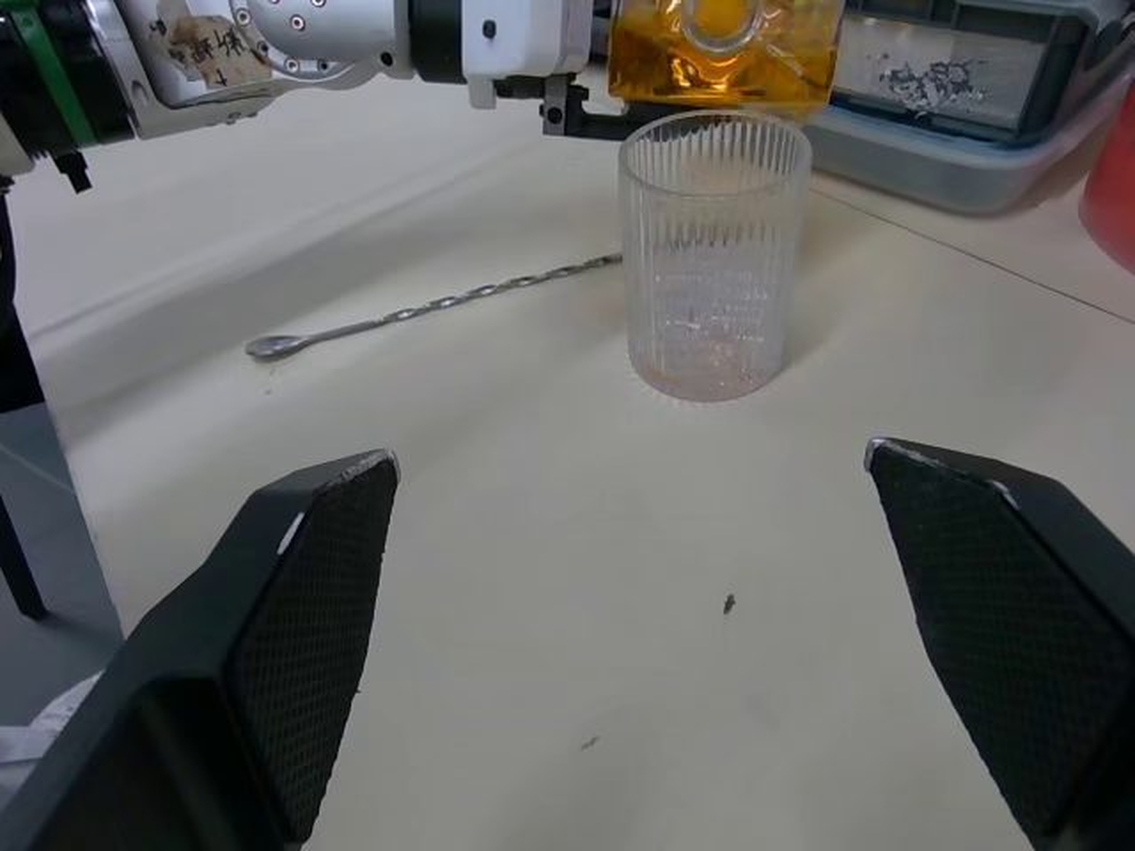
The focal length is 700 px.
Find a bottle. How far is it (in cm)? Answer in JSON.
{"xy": [726, 50], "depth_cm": 25.5}
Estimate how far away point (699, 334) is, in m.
0.26
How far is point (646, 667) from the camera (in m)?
0.21
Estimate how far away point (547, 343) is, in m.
0.32
